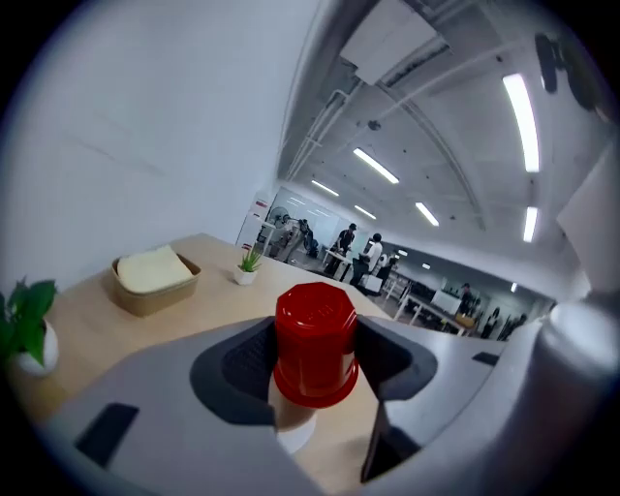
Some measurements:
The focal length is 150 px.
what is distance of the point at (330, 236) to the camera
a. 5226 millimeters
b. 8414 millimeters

a.

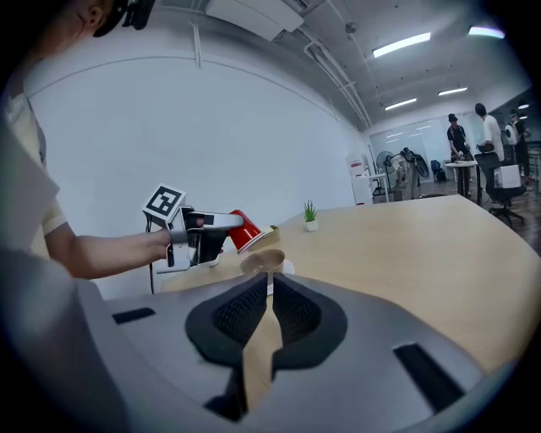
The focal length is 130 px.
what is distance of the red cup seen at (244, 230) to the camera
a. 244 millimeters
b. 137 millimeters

a.

